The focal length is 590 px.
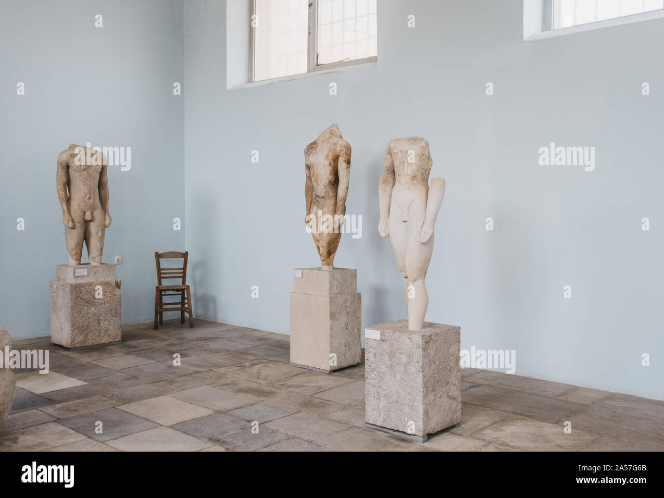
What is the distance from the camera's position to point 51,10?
20.9 feet

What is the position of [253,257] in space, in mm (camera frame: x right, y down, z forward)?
(-925, 96, 6960)

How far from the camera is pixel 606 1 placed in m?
4.58

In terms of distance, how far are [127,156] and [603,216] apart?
5348 mm

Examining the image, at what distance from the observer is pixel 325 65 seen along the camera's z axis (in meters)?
6.47

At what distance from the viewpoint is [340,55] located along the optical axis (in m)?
6.37

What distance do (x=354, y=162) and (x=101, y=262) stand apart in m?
2.84

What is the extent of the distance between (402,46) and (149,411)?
390 centimetres

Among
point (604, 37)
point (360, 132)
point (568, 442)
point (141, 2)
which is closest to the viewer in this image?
point (568, 442)

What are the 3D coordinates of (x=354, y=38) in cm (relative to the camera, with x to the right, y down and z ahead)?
(24, -222, 622)

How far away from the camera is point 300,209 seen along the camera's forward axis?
6427 mm

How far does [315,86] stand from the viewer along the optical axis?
246 inches

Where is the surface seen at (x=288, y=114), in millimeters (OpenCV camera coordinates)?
(-485, -1486, 6513)

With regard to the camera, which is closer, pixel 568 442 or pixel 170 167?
pixel 568 442

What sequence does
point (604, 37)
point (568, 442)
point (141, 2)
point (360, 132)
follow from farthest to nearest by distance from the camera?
point (141, 2), point (360, 132), point (604, 37), point (568, 442)

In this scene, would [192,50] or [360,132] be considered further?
[192,50]

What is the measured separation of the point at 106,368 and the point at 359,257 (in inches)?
102

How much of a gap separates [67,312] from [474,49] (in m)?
4.49

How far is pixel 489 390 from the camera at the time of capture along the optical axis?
441 centimetres

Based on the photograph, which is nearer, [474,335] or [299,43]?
[474,335]

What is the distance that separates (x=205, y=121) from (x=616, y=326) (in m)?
5.33

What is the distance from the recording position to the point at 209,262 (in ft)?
24.6
